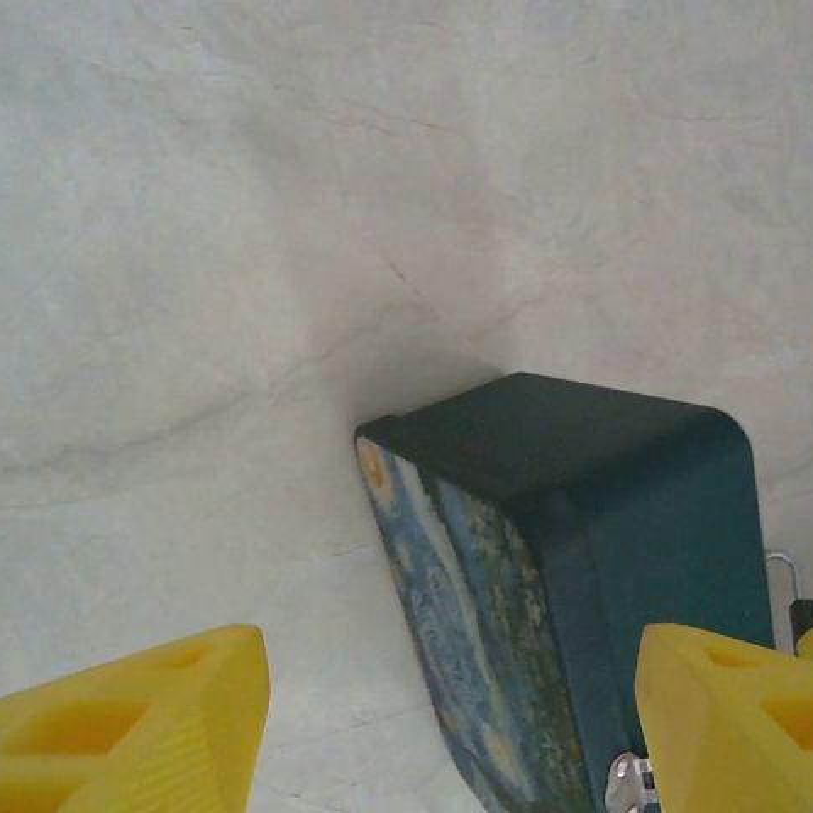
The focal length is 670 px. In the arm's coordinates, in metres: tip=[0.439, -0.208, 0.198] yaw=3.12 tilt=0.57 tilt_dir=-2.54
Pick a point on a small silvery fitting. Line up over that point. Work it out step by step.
Small silvery fitting: pixel (627, 783)
Spot straight below the gripper: (234, 450)
Gap right in the image ≈ 0.074 m
Gap up in the image ≈ -0.075 m
Image right, in the arm's axes = (cos(yaw), sin(yaw)) = (cos(3.12), sin(3.12)) = (-1.000, 0.022)
Image up, in the arm's axes = (-sin(yaw), cos(yaw)) = (-0.022, -1.000)
Move = gap right · image right + gap up · image up = 0.074 · (-1.000, 0.022) + (-0.075) · (-0.022, -1.000) = (-0.072, 0.077) m
Goal = tip + move = (0.439, -0.208) + (-0.072, 0.077) = (0.367, -0.131) m
Length of the move = √((-0.072)² + 0.077²) = 0.105 m
Lined up before the move (within 0.02 m)? 0.105 ≥ 0.02, so no
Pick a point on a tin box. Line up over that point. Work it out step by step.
Tin box: pixel (593, 559)
Spot straight below the gripper: (234, 450)
Gap right in the image ≈ 0.061 m
Gap up in the image ≈ -0.012 m
Image right, in the arm's axes = (cos(yaw), sin(yaw)) = (cos(3.12), sin(3.12)) = (-1.000, 0.022)
Image up, in the arm's axes = (-sin(yaw), cos(yaw)) = (-0.022, -1.000)
Move = gap right · image right + gap up · image up = 0.061 · (-1.000, 0.022) + (-0.012) · (-0.022, -1.000) = (-0.061, 0.013) m
Goal = tip + move = (0.439, -0.208) + (-0.061, 0.013) = (0.378, -0.195) m
Length of the move = √((-0.061)² + 0.013²) = 0.062 m
Lined up before the move (within 0.02 m)? 0.062 ≥ 0.02, so no
